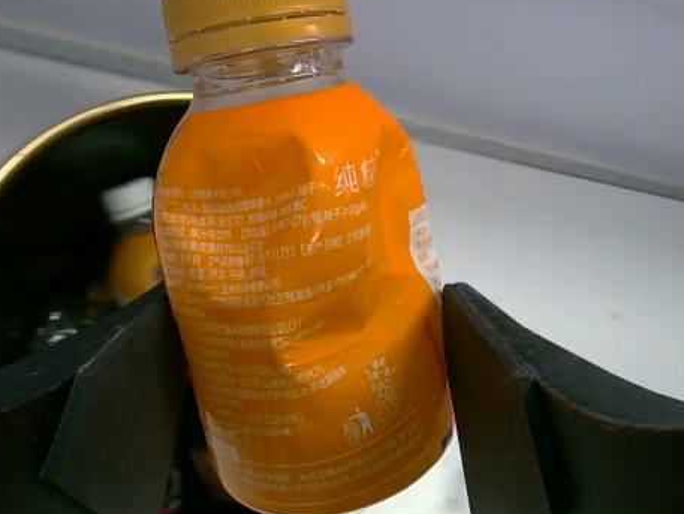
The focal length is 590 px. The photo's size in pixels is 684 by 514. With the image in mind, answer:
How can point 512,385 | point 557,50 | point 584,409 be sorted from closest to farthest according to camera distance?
point 584,409, point 512,385, point 557,50

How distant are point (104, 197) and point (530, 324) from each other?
487 mm

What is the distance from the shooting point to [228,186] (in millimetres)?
106

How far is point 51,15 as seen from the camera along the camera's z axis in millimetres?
562

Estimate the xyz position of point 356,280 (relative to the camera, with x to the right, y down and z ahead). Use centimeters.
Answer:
(0.3, 0.4, 11.2)

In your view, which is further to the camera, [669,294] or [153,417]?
[669,294]

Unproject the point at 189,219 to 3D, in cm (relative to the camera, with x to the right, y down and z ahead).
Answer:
(-2.9, -0.7, 11.1)

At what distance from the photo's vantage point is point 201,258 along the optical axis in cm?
11.1

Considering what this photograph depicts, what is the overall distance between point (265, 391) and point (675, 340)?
75.4 centimetres

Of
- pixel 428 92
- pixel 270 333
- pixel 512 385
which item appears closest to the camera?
pixel 512 385

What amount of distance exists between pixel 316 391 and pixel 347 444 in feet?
0.043

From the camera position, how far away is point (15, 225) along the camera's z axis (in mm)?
281

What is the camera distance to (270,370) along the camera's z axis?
0.369 ft

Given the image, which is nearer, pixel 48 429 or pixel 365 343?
pixel 48 429

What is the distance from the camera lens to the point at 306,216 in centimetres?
10.5

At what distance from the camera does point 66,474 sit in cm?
8.1

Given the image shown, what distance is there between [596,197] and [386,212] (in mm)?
742

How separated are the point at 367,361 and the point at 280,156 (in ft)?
0.141

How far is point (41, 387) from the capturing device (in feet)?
0.269

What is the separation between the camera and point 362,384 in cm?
11.5

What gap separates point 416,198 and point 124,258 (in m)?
0.256

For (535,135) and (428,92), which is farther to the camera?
(535,135)

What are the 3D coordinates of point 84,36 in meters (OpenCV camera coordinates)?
(-0.265, -0.226, 0.588)
